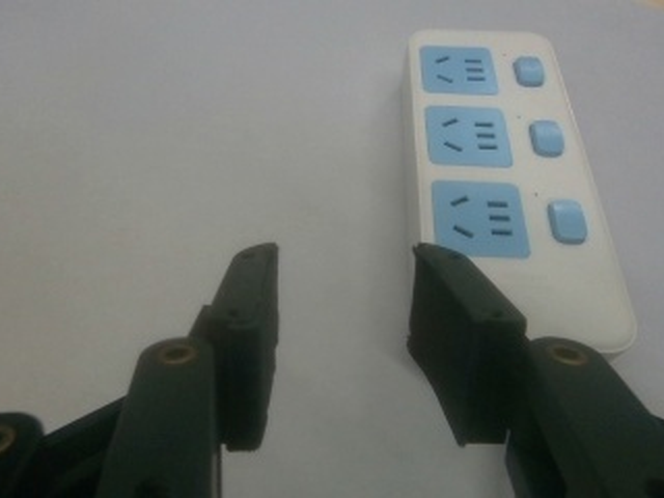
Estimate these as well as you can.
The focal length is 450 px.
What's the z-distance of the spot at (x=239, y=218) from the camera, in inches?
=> 8.0 in
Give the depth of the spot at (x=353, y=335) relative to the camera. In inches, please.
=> 7.1 in
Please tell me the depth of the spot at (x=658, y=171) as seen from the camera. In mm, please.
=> 226 mm
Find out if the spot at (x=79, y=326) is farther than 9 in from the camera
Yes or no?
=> no
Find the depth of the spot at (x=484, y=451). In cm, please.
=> 16.0 cm
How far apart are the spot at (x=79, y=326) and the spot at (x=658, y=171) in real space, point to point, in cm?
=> 27.4 cm
